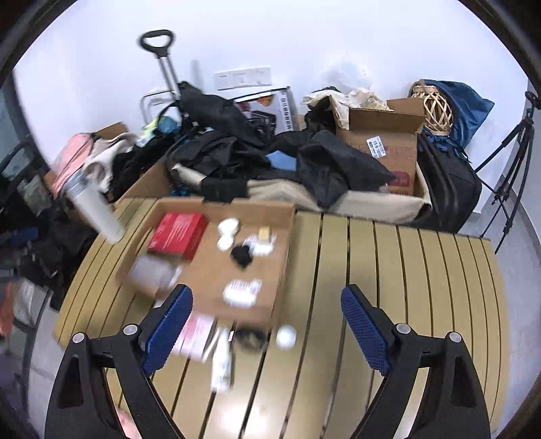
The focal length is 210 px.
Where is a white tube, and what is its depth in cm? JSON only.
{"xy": [221, 362], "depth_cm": 25.4}
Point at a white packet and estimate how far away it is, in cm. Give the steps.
Location: (243, 291)
Opposite edges: (222, 293), (258, 293)
Span in the image = 258 - 222 = 36 px
Actual span: about 6.3 cm
Depth = focal length * actual span / span in the image = 210 * 6.3 / 36 = 36.8 cm
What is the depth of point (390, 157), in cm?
47.2
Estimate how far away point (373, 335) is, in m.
0.070
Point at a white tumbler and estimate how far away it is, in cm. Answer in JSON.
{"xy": [96, 209], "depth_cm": 38.4}
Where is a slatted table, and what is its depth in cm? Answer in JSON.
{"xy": [388, 286], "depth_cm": 32.1}
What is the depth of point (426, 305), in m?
0.280
